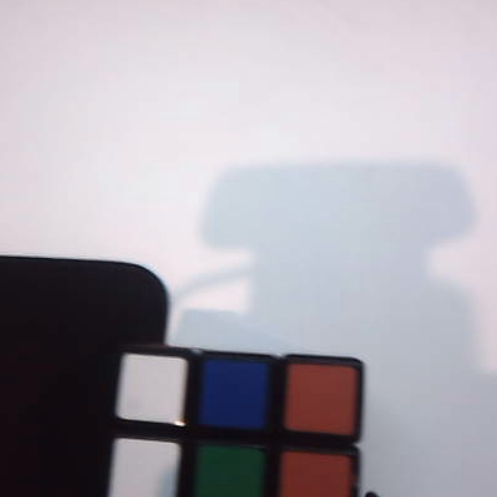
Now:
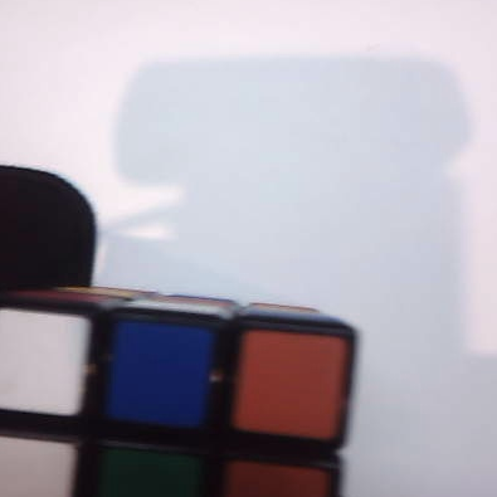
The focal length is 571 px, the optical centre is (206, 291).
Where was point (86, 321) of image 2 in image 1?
[184, 361]
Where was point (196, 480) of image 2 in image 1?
[261, 465]
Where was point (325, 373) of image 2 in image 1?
[343, 390]
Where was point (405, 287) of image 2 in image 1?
[408, 340]
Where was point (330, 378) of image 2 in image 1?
[347, 393]
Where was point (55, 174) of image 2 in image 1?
[141, 265]
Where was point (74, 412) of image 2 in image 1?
[178, 421]
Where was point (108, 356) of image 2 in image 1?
[199, 383]
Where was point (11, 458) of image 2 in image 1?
[136, 454]
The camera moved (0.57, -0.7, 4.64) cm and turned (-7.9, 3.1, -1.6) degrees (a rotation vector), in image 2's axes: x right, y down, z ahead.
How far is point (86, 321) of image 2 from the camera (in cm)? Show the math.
Match in image 1: (184, 361)
Lens distortion: small
Without the rotation = (184, 361) rotated by (7.9, -3.1, 1.6) degrees = (152, 281)
Parallax in x = 152 − 86 = 66 px
Pixels from centre = 152 − 206 = -54 px
Depth = (focal length × move right − pixels from centre × move ahead) / parallax = (571 × 0.57 − (-54) × 4.64) / 66 = (325.47 − (-250.56)) / 66 = 576.03 / 66 = 8.7 cm
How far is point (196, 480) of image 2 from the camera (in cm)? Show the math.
Match in image 1: (261, 465)
Lens distortion: small
Without the rotation = (261, 465) rotated by (7.9, -3.1, 1.6) degrees = (225, 382)
Parallax in y = 382 − 480 = -98 px
Pixels from centre = 382 − 291 = 91 px
Depth = (focal length × move down − pixels from centre × move ahead) / parallax = (571 × (-0.7) − 91 × 4.64) / (-98) = (-399.7 − 422.24) / (-98) = -821.94 / (-98) = 8.4 cm
